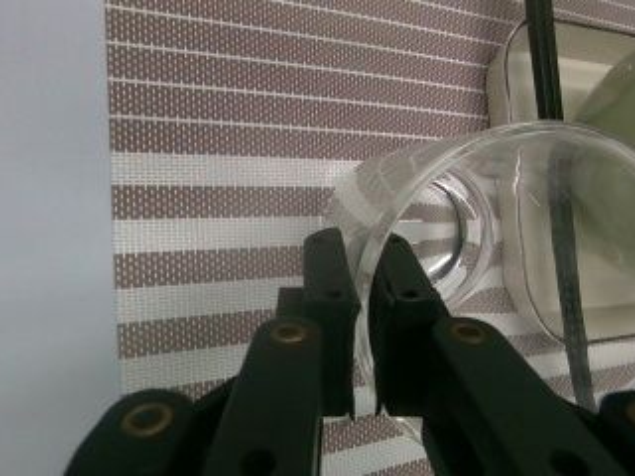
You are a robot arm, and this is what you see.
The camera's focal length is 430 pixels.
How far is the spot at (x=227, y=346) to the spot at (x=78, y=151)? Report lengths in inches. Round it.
Looks like 3 in.
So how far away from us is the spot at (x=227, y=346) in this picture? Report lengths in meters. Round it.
It's roughly 0.15 m from the lens.
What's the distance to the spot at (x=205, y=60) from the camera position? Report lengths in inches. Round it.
The spot at (x=205, y=60) sits about 6 in away.
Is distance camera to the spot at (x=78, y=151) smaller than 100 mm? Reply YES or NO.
NO
